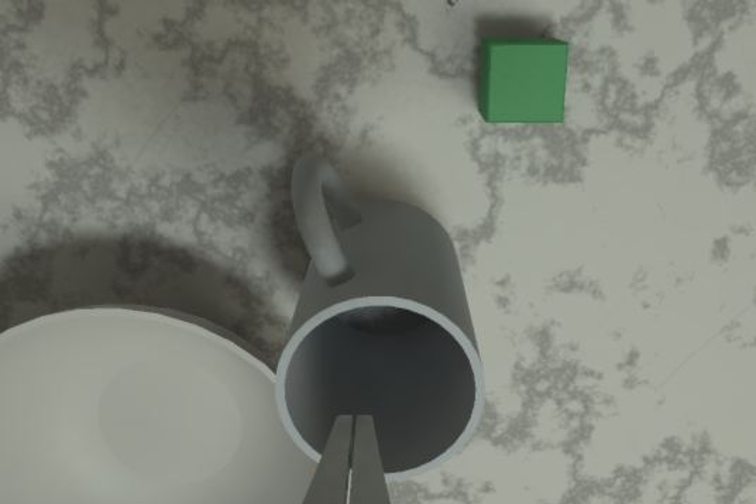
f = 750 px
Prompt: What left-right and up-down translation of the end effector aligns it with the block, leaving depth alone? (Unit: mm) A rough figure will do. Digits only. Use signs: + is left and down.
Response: -57, -65

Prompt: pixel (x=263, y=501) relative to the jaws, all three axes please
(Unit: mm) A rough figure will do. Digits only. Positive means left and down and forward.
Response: 53, 135, 146

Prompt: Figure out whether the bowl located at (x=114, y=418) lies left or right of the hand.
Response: left

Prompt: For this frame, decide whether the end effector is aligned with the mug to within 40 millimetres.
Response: no

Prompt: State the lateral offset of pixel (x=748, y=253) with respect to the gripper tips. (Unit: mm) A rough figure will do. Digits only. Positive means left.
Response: -165

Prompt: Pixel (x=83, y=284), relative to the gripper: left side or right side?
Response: left

